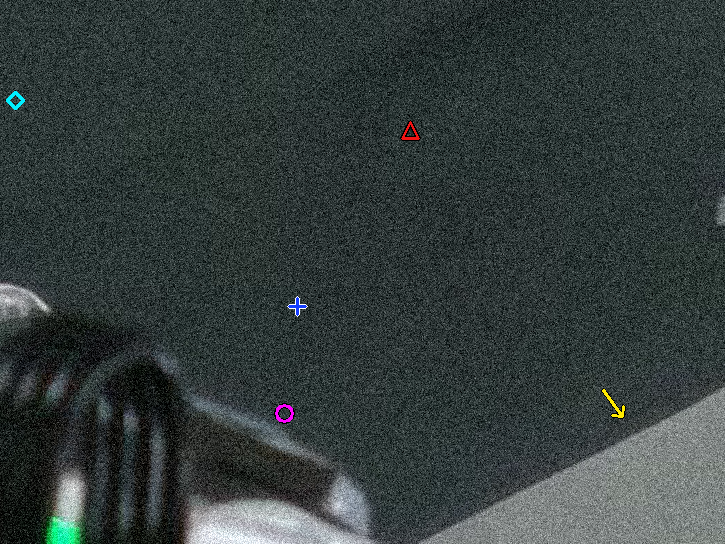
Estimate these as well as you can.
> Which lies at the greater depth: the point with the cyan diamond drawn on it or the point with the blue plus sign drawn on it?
the point with the blue plus sign drawn on it
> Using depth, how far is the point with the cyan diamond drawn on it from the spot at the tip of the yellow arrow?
approx. 42.9 cm
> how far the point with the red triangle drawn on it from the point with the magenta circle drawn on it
approx. 14.8 cm
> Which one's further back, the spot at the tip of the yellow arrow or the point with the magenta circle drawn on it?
the spot at the tip of the yellow arrow
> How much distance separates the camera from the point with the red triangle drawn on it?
approx. 61.3 cm
